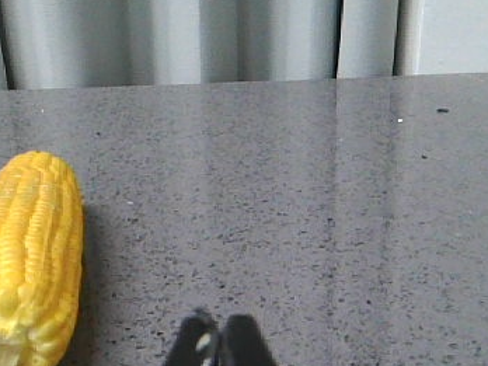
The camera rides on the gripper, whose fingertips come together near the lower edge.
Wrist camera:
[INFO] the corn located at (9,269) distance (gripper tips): 136 mm
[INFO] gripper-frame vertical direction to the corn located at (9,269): down
